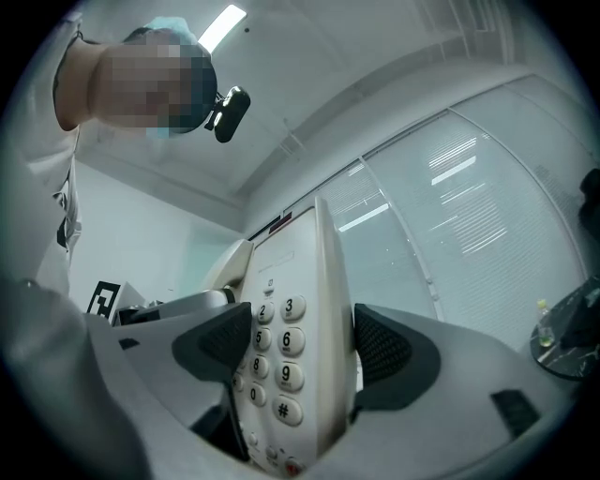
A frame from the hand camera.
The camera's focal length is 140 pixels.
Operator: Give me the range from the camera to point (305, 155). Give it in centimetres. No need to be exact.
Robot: 192 cm
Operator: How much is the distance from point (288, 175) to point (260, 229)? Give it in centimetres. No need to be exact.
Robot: 90 cm
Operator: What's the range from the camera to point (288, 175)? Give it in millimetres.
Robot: 2019 mm
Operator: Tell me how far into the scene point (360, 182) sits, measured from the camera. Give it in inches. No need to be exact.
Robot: 45 in
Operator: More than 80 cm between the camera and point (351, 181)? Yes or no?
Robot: yes
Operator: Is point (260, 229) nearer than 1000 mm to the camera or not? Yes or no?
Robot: no
